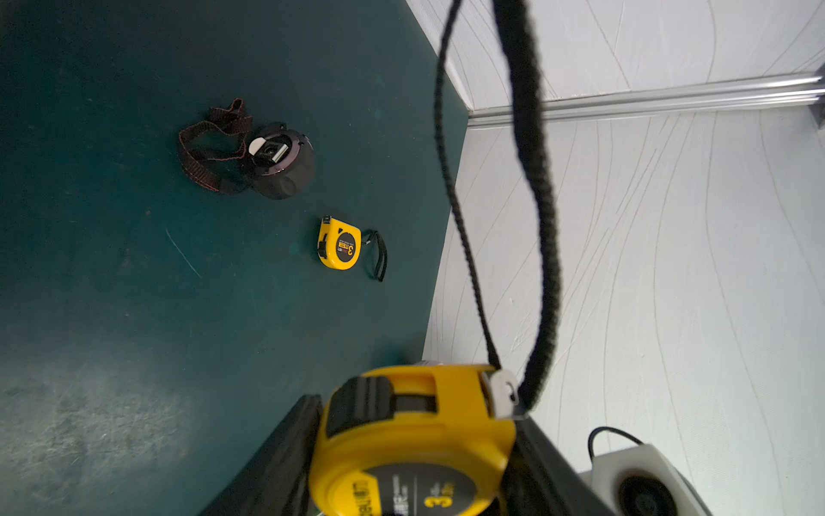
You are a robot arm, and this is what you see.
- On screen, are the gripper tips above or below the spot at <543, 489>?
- Above.
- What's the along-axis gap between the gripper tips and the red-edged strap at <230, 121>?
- Approximately 20.6 cm.
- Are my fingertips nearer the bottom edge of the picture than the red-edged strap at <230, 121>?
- Yes.
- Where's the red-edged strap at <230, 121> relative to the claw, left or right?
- Left.
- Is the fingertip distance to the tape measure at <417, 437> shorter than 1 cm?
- No.
